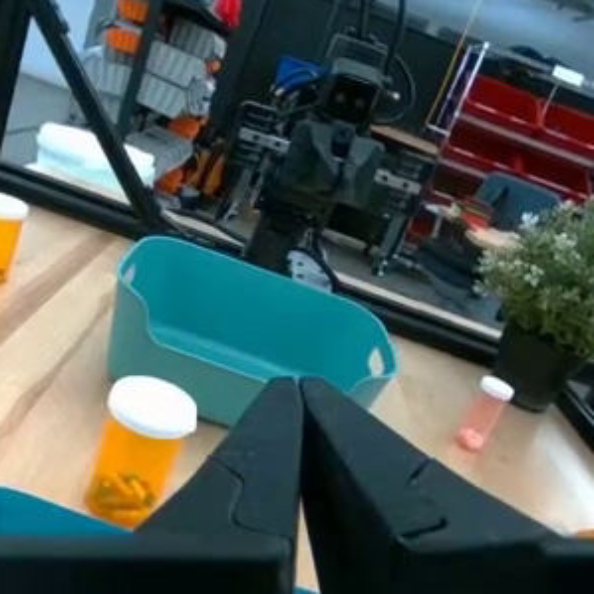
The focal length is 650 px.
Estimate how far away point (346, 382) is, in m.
0.516
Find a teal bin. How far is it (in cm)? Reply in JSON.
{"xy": [221, 326], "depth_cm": 54.9}
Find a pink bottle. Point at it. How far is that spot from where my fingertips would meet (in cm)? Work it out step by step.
Where the fingertips would meet: at (294, 400), depth: about 10.9 cm
Pink bottle: at (481, 416), depth: about 53.8 cm
Ahead = object depth - fingertip depth = 53.8 - 10.9 = 42.9 cm
Right of the fingertips: about 19.9 cm
Down from the fingertips: about 8.6 cm
Straight-line distance = sqrt(ahead^2 + right^2 + down^2) = sqrt(42.9^2 + 19.9^2 + 8.6^2) = 48.1 cm
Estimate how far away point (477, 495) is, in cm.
6.6
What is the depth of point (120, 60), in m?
2.624
